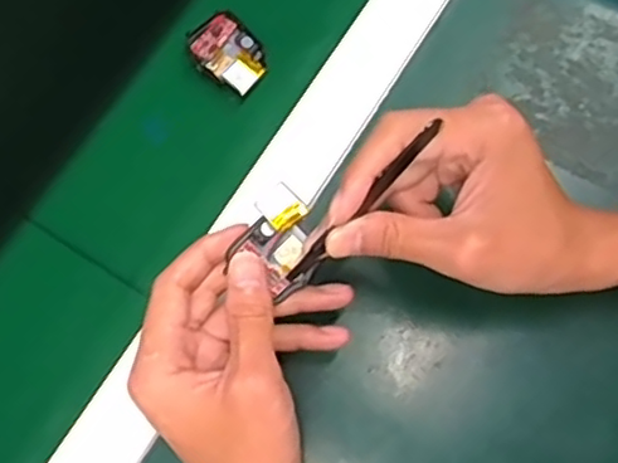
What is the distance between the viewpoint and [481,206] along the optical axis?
335 millimetres

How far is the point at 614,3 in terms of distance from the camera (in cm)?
46.6

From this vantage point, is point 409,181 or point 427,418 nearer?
point 409,181

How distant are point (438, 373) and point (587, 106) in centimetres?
18.0

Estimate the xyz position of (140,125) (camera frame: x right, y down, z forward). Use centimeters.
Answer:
(-10.1, -6.4, 45.6)

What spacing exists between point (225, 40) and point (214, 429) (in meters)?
0.236

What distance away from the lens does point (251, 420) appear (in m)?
0.336

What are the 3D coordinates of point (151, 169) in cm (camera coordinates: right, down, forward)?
(-9.3, -3.7, 45.1)

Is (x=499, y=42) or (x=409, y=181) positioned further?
(x=499, y=42)

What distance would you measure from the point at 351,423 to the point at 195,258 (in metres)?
0.127

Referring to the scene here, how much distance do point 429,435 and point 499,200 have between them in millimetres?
144

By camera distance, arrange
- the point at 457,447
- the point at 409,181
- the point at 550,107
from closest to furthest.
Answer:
the point at 409,181 → the point at 457,447 → the point at 550,107

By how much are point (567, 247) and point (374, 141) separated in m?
0.101

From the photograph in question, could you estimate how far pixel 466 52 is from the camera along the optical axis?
45.8 cm

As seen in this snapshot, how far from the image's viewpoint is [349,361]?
418 millimetres

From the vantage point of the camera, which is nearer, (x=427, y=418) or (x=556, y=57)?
(x=427, y=418)

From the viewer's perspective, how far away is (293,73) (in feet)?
1.509

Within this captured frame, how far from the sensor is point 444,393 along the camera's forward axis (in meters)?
0.411

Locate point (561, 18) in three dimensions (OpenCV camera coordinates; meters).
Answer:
(0.154, -0.130, 0.463)

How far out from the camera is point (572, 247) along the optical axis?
34.4 centimetres

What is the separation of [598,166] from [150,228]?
262 mm

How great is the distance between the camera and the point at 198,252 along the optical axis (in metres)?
0.365

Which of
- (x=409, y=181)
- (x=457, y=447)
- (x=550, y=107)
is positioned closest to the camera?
(x=409, y=181)
